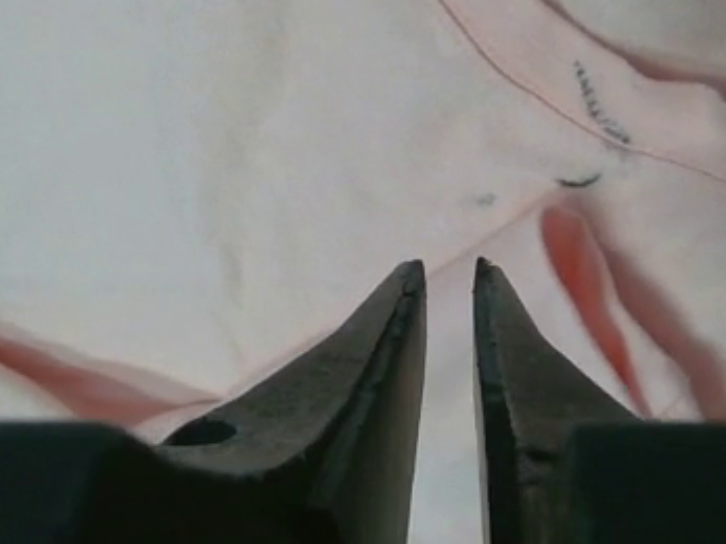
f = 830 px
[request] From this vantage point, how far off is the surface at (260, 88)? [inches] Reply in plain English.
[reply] From the lens, the surface at (260, 88) is about 10.2 inches away.
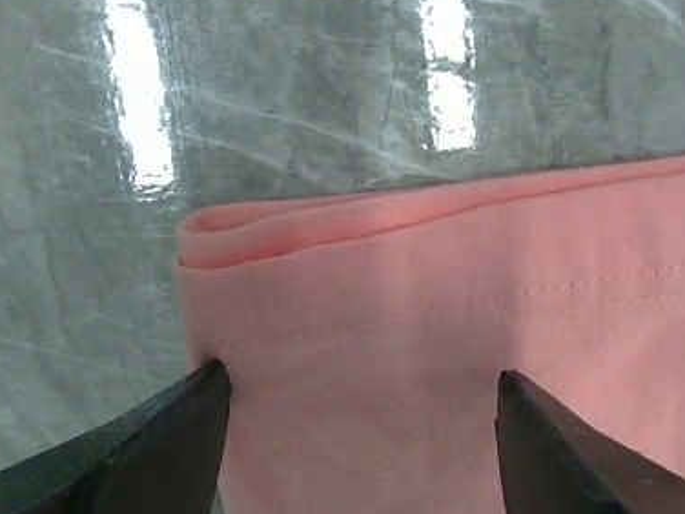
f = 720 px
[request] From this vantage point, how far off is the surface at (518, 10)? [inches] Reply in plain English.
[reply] From the lens, the surface at (518, 10) is about 5.4 inches away.
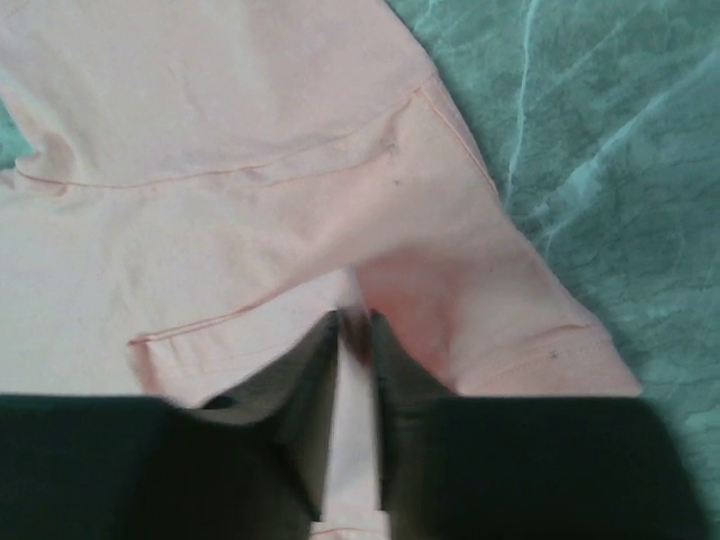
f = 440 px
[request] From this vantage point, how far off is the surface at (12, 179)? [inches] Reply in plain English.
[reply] From the lens, the surface at (12, 179) is about 9.6 inches away.
